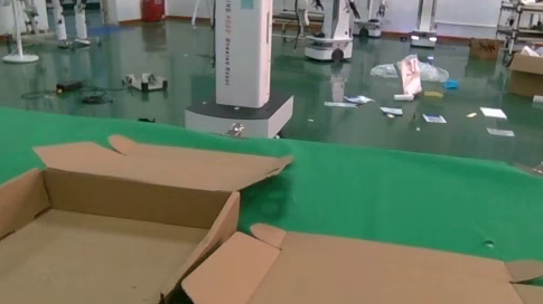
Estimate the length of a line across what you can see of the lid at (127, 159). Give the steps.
Physical span ~ 30.5 cm
Edge pixels: (35, 148), (269, 176)
Span in pixels = sqrt((269 - 35)**2 + (176 - 148)**2) = 236 px
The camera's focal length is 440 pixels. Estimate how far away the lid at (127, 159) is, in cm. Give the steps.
Distance from the camera = focal length * physical span / span in pixels = 440 * 30.5 / 236 = 56.9 cm
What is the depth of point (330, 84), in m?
4.515
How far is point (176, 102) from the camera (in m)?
3.701
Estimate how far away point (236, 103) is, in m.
2.671
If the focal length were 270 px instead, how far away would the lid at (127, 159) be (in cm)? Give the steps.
Distance from the camera = focal length * physical span / span in pixels = 270 * 30.5 / 236 = 34.9 cm
